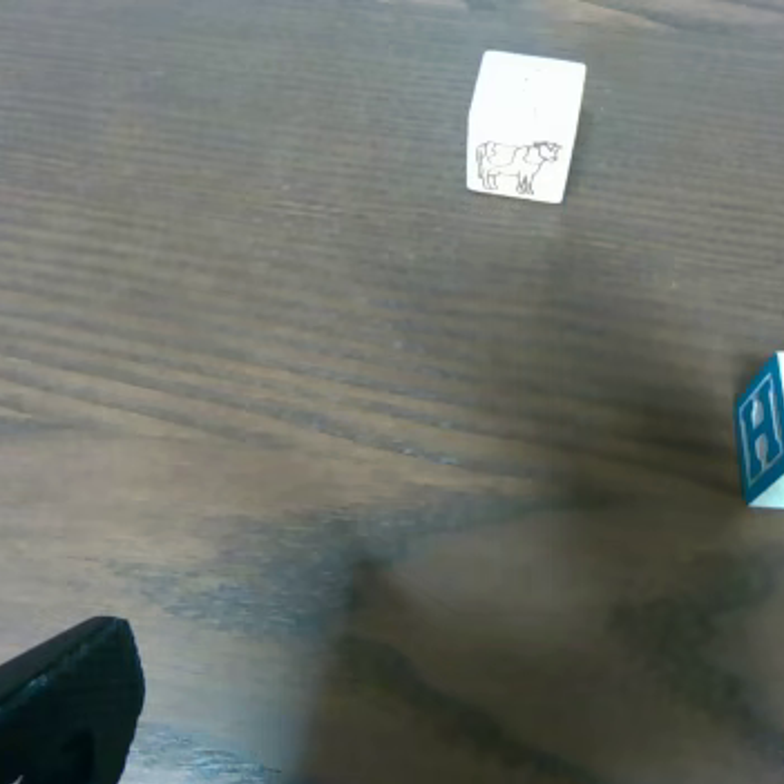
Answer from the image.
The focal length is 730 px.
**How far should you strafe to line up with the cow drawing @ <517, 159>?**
In the left-right direction, the cow drawing @ <517, 159> is displaced from the claw by 0.6 inches to the right.

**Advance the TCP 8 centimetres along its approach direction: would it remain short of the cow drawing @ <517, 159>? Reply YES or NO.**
YES

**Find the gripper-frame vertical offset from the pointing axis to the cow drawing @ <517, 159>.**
In the end effector's frame, the vertical correction needed to align with the cow drawing @ <517, 159> is 1.7 inches up.

